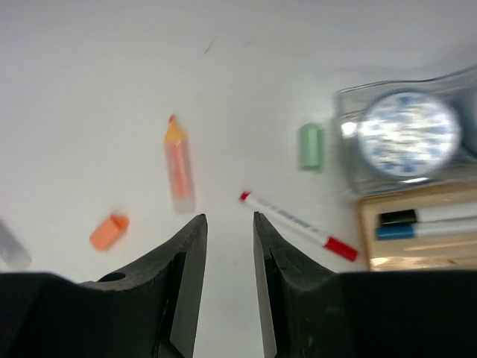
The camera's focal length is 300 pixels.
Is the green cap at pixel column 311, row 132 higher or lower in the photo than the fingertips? Higher.
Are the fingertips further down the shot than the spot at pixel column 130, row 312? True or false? False.
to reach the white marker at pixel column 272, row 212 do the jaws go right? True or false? True.
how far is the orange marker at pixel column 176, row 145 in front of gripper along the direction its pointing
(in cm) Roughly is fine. 15 centimeters.
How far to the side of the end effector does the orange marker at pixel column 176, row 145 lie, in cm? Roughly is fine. 6 centimeters to the left.
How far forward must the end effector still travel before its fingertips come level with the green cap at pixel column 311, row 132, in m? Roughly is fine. 0.12 meters.
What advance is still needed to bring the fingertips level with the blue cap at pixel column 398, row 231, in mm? 49 millimeters.
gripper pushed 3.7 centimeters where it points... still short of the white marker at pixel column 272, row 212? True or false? True.
